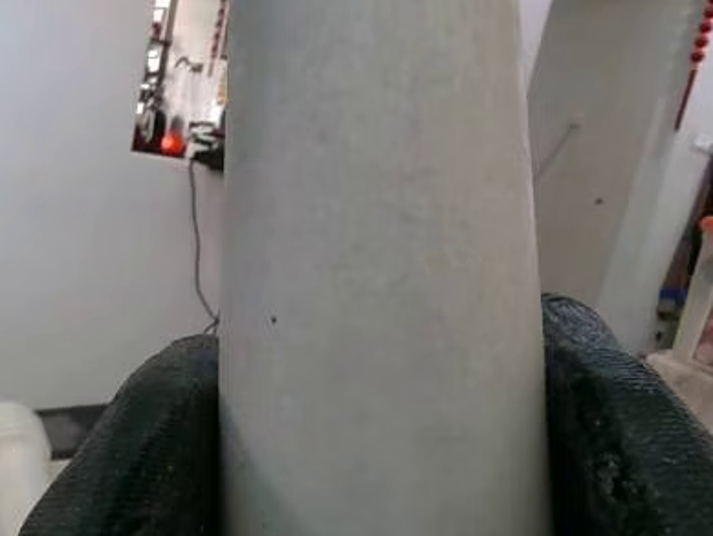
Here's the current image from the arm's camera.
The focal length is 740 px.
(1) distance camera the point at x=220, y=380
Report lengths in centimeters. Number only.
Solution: 7.9
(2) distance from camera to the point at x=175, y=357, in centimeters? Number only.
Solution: 8.3
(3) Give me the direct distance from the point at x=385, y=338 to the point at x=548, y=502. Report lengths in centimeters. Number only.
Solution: 2.4
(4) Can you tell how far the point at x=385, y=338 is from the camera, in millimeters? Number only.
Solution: 70
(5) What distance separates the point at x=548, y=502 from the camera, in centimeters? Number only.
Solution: 7.5
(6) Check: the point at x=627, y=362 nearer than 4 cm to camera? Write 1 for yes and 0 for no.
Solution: 0
